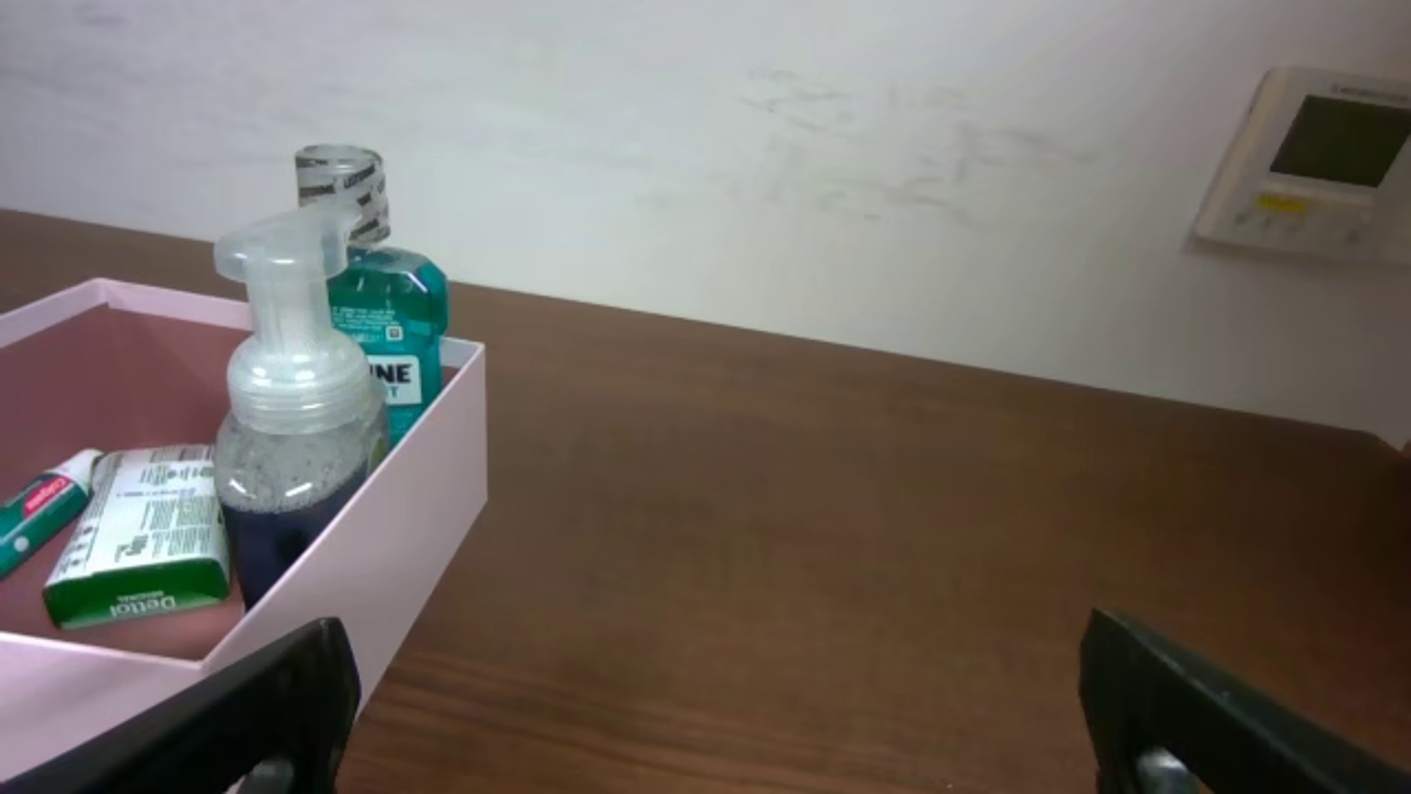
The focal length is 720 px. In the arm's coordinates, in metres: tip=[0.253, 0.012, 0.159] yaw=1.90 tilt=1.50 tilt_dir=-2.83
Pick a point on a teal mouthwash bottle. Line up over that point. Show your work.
Teal mouthwash bottle: at (389, 305)
Going straight down, the gripper lands: below the picture
Error right in the picture ≈ -0.121 m
Error up in the picture ≈ 0.206 m
Picture right, in the arm's axes = (cos(yaw), sin(yaw)) = (cos(1.90), sin(1.90)) = (-0.323, 0.946)
Picture up, in the arm's axes = (-sin(yaw), cos(yaw)) = (-0.946, -0.323)
Move = error right * picture right + error up * picture up = -0.121 * (-0.323, 0.946) + 0.206 * (-0.946, -0.323) = (-0.156, -0.181) m
New position = tip + move = (0.253, 0.012) + (-0.156, -0.181) = (0.097, -0.169) m
Distance to move = sqrt((-0.156)^2 + (-0.181)^2) = 0.239 m
Lined up already (within 0.02 m)? 0.239 >= 0.02, so no
